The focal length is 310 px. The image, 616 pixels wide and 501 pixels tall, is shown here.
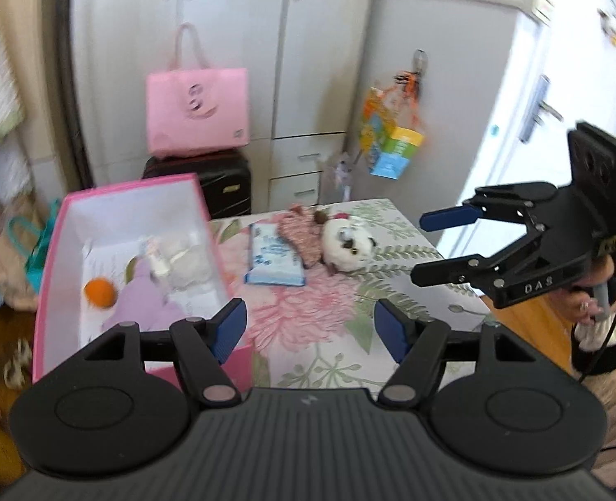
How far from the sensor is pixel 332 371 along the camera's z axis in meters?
0.347

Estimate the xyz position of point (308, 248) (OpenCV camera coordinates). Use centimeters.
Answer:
(0.0, -0.3, 44.9)

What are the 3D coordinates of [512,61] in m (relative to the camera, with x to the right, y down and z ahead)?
(0.508, -0.454, 0.521)

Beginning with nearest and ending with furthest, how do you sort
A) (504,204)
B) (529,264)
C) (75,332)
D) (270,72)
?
(529,264) < (504,204) < (75,332) < (270,72)

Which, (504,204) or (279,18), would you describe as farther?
(279,18)

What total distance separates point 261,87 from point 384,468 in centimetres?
113.1

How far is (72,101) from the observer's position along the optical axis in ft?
2.314

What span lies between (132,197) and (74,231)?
0.109 meters

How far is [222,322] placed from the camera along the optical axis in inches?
4.50

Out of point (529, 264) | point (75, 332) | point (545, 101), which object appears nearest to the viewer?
point (529, 264)

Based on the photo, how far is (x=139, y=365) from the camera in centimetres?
6.8

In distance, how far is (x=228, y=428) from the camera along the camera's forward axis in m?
0.048

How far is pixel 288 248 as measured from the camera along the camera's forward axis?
46.4 cm

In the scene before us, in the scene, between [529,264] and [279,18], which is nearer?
[529,264]

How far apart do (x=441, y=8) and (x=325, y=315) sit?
92.5 cm

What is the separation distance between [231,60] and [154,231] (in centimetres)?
72.8

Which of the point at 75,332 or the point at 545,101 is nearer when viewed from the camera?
the point at 75,332

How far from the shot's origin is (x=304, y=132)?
3.905 ft

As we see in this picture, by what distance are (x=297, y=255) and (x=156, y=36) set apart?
82.6 centimetres

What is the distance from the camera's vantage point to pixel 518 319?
1.280m

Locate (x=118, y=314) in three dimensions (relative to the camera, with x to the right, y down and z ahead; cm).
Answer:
(-22.8, 8.1, 31.5)

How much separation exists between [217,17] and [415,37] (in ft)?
2.131

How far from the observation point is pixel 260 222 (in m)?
0.527
